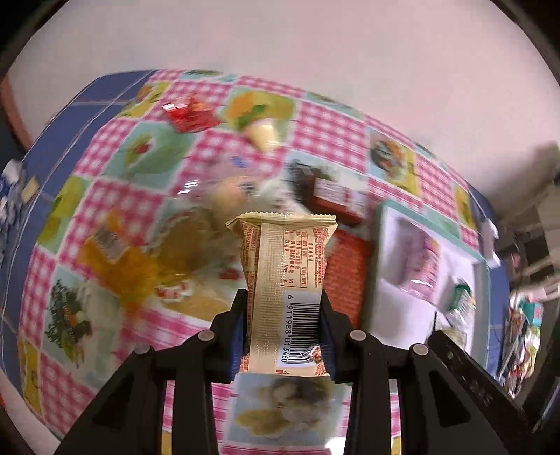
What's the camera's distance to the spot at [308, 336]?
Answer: 9.7 centimetres
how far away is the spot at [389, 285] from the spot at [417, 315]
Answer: 6.4 centimetres
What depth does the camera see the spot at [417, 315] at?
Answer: 22.8 centimetres
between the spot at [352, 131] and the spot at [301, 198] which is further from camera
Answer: The spot at [352, 131]
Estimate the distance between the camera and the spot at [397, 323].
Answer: 21.8 centimetres
